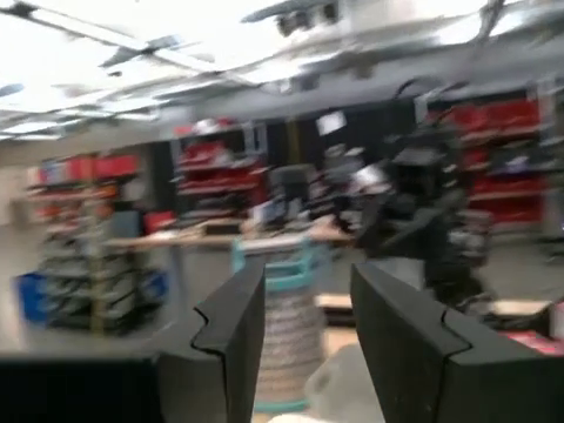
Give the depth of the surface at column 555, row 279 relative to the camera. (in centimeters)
311.5 cm
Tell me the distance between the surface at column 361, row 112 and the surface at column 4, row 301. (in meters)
4.484 m
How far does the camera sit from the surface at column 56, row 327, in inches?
125.9 in
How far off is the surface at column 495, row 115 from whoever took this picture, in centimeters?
392.1 cm
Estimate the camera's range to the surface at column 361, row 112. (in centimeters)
468.8 cm
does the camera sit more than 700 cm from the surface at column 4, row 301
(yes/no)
no
